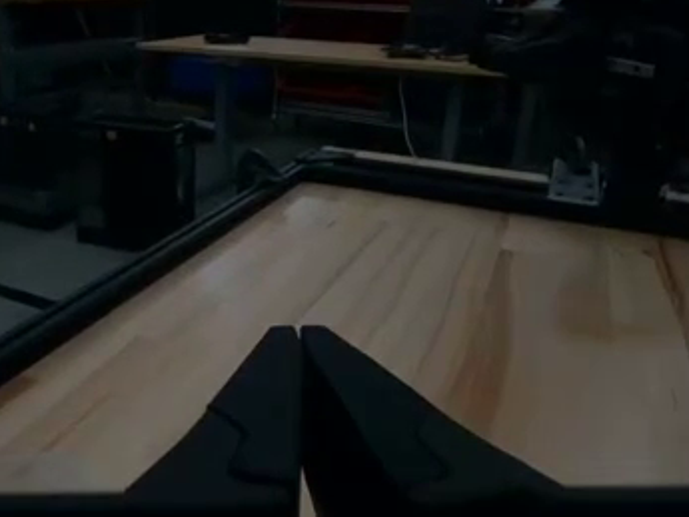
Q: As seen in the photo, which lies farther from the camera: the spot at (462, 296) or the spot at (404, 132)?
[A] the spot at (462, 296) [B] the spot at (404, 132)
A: [B]
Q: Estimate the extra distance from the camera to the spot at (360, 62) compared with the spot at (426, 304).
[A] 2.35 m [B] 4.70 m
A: [A]
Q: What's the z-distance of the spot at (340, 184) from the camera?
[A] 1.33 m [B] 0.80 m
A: [B]
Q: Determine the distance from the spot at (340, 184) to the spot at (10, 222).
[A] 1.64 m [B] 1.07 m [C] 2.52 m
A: [C]
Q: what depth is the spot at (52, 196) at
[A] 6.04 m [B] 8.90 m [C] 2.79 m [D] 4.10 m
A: [C]
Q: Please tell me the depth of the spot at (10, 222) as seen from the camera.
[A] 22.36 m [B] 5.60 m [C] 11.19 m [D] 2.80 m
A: [D]
